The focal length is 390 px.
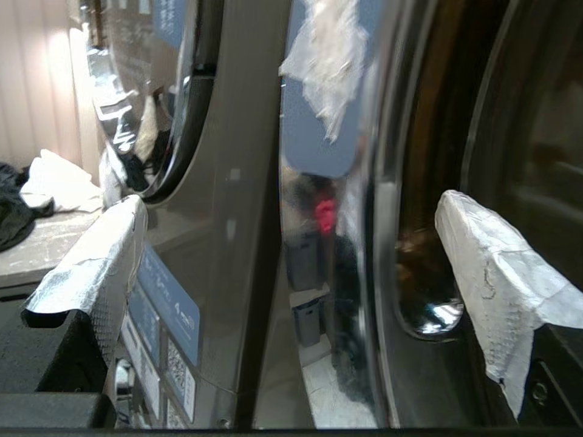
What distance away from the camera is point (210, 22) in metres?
0.339

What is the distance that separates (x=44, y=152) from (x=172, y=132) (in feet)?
3.865

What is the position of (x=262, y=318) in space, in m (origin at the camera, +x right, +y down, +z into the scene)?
(-0.030, 0.101, 0.405)

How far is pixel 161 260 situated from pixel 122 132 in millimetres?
204

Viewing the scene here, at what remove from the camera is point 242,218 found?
369 mm

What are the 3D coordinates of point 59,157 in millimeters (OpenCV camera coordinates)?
(-803, -211, 1323)

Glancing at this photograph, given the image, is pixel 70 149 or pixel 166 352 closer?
pixel 166 352

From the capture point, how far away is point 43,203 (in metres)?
1.196

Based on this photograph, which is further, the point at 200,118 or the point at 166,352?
the point at 166,352

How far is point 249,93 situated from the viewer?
0.327 metres

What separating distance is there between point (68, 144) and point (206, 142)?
1242 mm

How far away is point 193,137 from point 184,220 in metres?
0.088

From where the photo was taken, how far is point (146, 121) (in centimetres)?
47.1

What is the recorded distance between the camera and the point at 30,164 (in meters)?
1.313

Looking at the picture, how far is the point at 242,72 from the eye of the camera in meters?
0.325

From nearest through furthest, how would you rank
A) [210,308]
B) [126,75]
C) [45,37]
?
[210,308] → [126,75] → [45,37]

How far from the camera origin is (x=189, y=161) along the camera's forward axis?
400 mm

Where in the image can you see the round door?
(387, 212)
